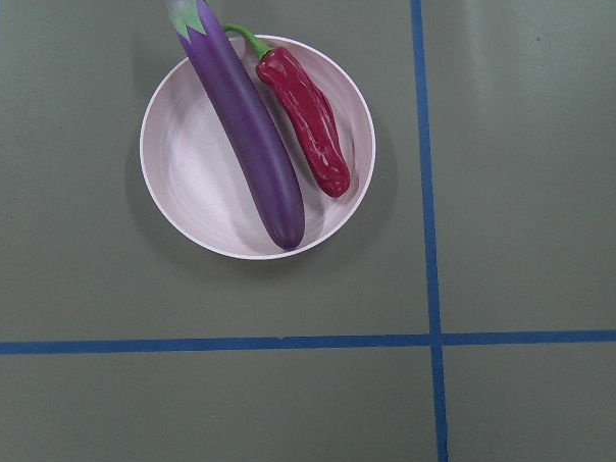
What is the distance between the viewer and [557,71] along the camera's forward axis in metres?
0.456

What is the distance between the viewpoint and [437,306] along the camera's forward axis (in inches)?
16.33

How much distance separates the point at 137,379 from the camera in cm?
39.4

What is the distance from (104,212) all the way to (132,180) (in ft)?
0.122

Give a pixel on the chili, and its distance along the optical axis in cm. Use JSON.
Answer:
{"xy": [307, 121], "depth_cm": 40.0}

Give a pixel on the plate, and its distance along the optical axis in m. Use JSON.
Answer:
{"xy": [200, 188], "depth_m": 0.416}

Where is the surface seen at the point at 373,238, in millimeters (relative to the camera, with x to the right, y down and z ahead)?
(59, 6, 422)

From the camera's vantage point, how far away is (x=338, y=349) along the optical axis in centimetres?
40.5

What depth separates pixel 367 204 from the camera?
0.426 meters

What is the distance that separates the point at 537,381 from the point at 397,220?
7.23 inches

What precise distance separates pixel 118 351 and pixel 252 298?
4.70 inches

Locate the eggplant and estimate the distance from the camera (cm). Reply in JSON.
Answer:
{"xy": [251, 137], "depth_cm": 38.6}

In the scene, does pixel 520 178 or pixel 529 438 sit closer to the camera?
pixel 529 438

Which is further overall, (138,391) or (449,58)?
(449,58)

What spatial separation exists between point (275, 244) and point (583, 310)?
0.917 feet

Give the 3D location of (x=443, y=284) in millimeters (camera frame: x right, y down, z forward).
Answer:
(119, 47, 418)

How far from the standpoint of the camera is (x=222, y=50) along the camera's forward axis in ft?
1.241

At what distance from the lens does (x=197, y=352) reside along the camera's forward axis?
400mm

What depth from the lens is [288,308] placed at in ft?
1.342

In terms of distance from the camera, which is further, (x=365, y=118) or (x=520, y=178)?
(x=520, y=178)
